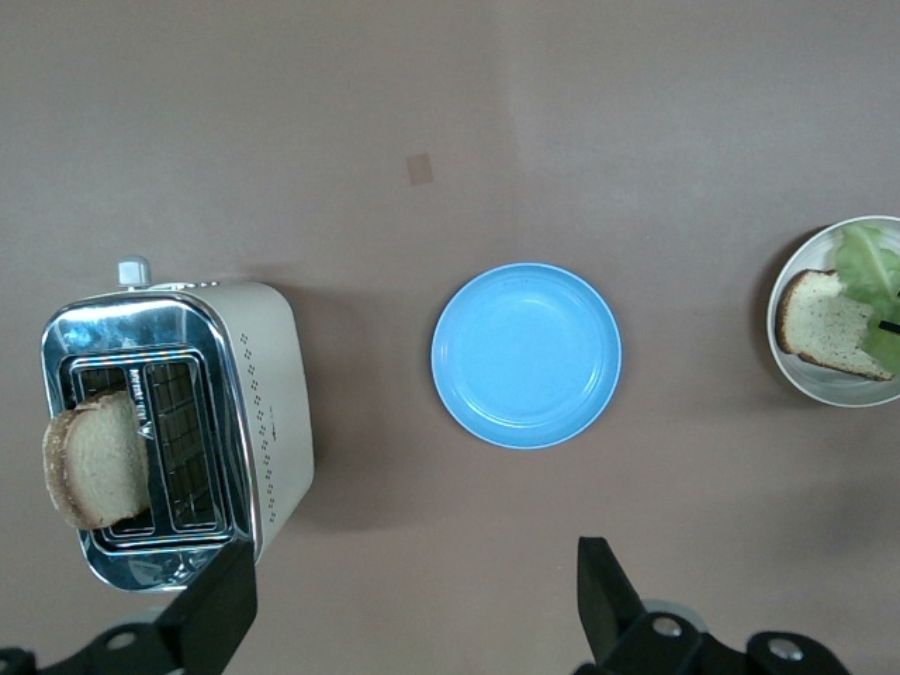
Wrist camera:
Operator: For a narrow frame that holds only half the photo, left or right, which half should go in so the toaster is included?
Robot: Left
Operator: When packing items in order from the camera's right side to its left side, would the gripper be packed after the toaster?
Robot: No
